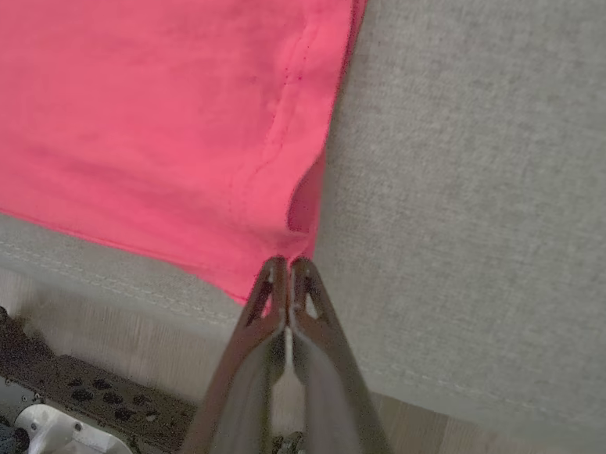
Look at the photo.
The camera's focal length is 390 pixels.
The real-world distance between pixel (224, 234) and pixel (37, 91) is approximately 12 centimeters.
From where the picture was taken, pixel (184, 64) is about 17 centimeters away.
The scene depth at pixel (37, 91) is 18 centimeters.
Taking depth into account, pixel (24, 38) and pixel (152, 219) are 11 centimeters apart.
The distance of pixel (184, 64) from pixel (58, 10) is about 7 centimeters.
The distance between the lens and pixel (24, 38) is 18 centimeters.
From where the picture was taken, pixel (154, 197) is about 17 centimeters away.
